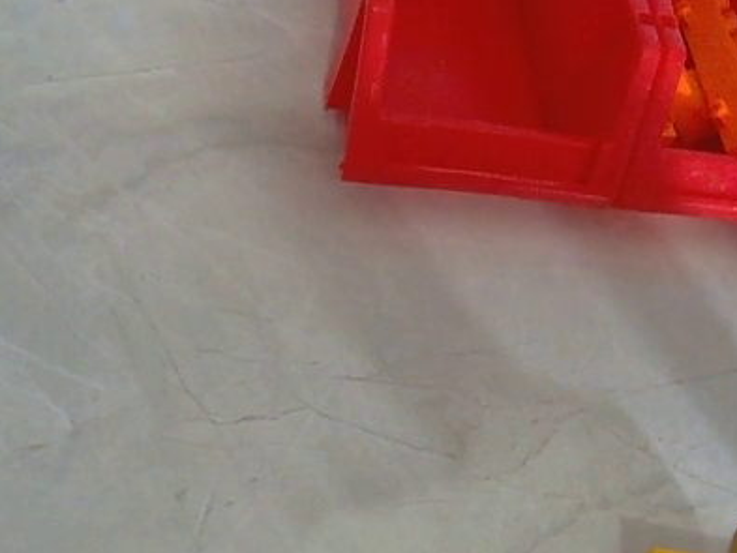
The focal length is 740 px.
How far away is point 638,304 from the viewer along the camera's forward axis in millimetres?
336

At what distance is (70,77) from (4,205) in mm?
66

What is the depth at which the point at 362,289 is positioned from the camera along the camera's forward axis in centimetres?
30.0

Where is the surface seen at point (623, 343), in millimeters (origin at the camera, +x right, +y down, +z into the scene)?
(111, 30, 324)

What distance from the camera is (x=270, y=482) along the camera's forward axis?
25.5 centimetres

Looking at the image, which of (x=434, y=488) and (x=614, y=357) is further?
(x=614, y=357)

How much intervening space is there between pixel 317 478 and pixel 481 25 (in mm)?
247

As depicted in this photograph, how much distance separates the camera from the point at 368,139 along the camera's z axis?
0.282 metres

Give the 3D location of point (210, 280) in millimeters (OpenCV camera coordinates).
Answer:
(-61, 2, 282)

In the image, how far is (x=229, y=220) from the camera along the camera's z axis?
29.6 centimetres

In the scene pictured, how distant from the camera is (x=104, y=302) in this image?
0.874 feet

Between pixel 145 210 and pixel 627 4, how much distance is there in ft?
0.696

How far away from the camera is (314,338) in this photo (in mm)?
284

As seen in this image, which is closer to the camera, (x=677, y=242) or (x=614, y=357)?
(x=614, y=357)

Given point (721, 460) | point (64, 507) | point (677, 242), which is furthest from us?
point (677, 242)

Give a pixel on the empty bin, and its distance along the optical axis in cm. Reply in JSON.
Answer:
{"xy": [490, 23], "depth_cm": 38.5}

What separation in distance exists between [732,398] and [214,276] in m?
0.231

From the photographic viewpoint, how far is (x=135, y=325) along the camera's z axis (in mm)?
266
